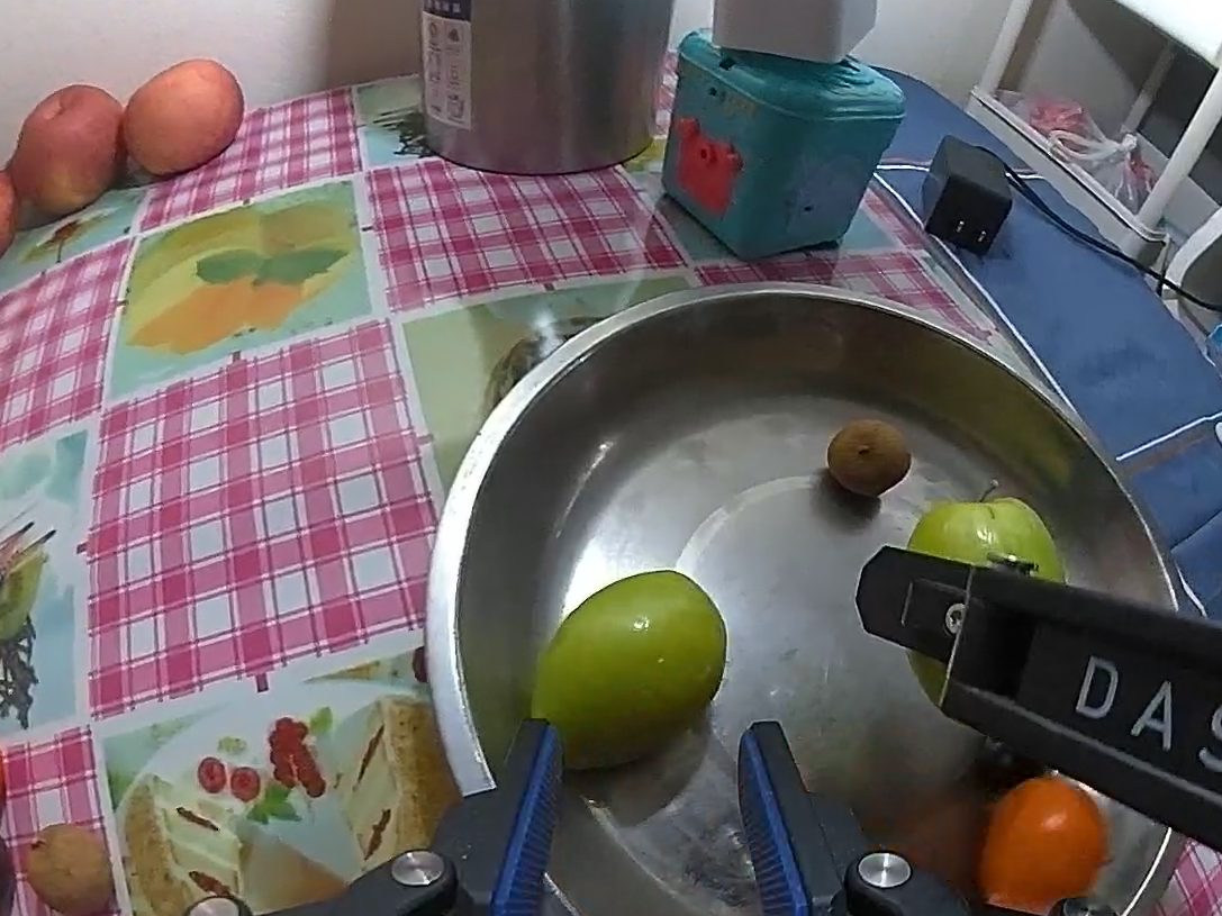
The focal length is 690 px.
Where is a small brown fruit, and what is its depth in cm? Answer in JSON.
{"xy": [869, 458], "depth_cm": 20.3}
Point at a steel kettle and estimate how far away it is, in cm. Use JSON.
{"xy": [582, 56], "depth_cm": 24.6}
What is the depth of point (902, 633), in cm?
12.7
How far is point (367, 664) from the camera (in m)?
0.173
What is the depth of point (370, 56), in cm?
32.4
